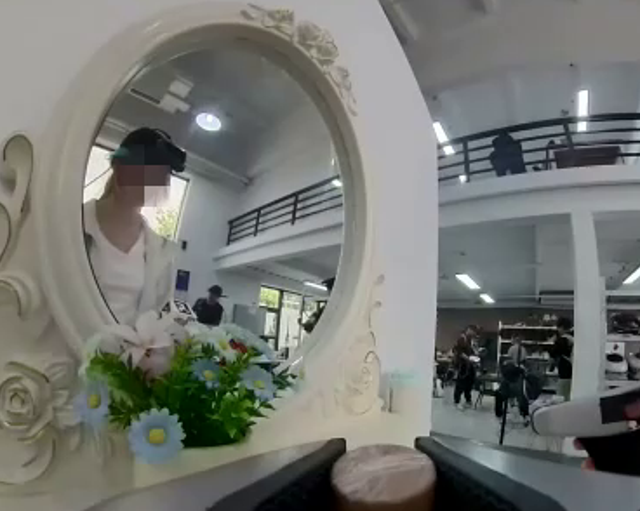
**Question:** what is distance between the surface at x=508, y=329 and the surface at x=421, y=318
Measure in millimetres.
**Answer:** 4622 mm

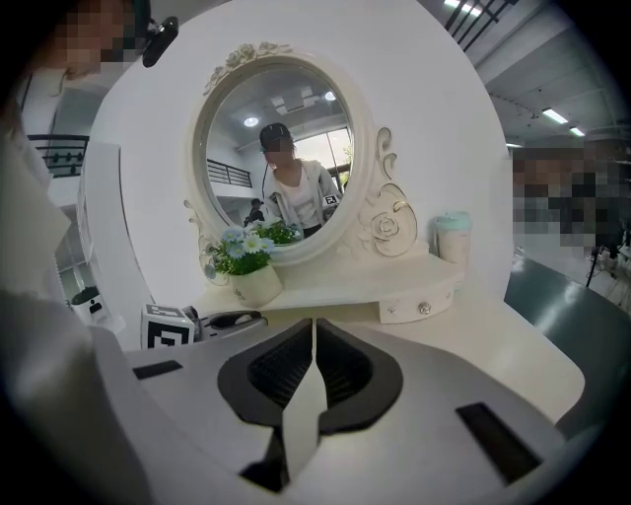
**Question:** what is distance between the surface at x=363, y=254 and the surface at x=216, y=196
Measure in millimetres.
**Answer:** 457 mm

